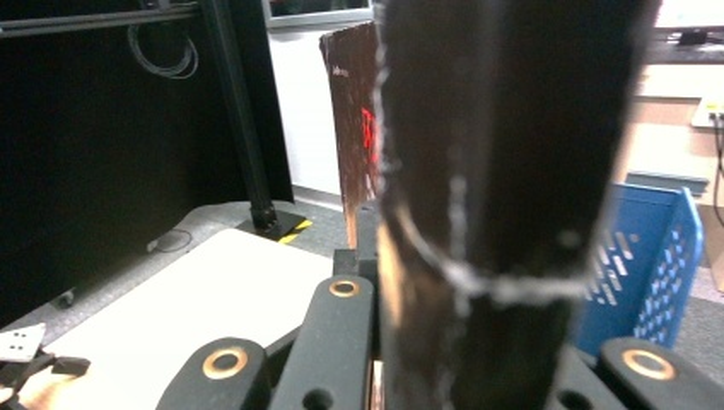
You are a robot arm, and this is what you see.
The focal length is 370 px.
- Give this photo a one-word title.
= Gripper
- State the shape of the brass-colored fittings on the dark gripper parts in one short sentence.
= They are round and ring-shaped.
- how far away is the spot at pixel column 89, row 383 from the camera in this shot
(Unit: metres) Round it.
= 0.5
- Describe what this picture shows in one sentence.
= A dark, glossy object with whitish lines on it looms close to the camera above dark gripper parts with brass-colored rings, with a white surface, a black panel and a blue perforated plastic container in the room behind.
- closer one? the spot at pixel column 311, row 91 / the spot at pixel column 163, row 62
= spot at pixel column 163, row 62
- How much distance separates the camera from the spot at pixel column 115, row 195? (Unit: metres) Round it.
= 1.5
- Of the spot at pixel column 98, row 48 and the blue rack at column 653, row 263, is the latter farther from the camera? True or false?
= False
